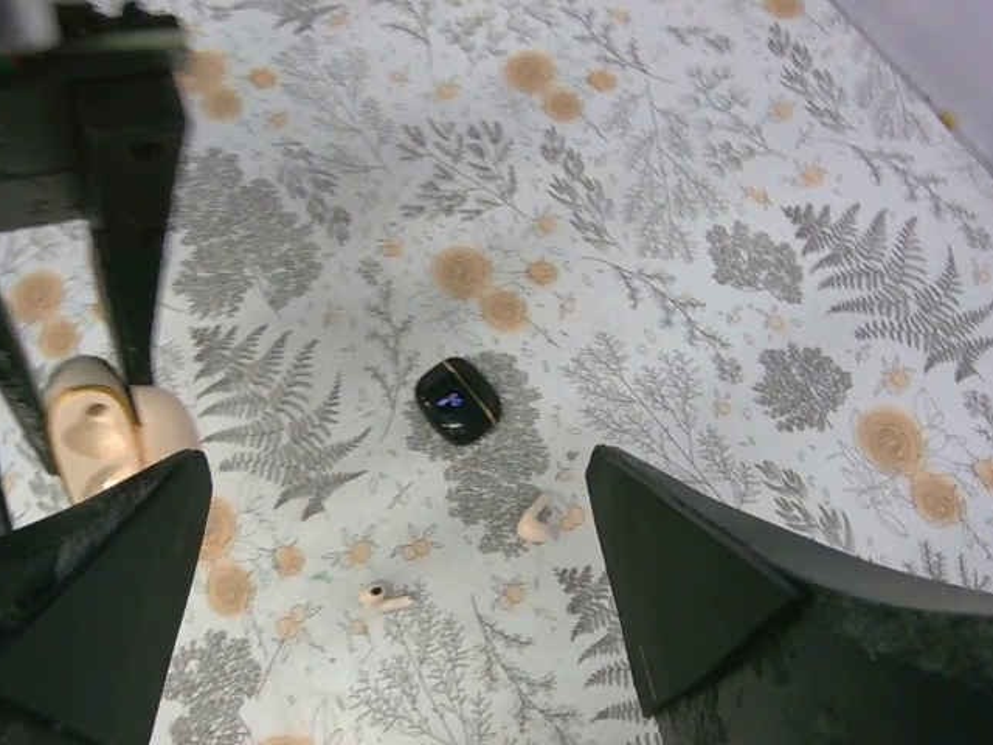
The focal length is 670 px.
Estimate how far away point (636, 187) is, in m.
0.479
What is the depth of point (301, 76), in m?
0.531
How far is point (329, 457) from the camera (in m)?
0.428
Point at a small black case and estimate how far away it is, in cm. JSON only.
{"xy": [456, 396], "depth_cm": 41.3}
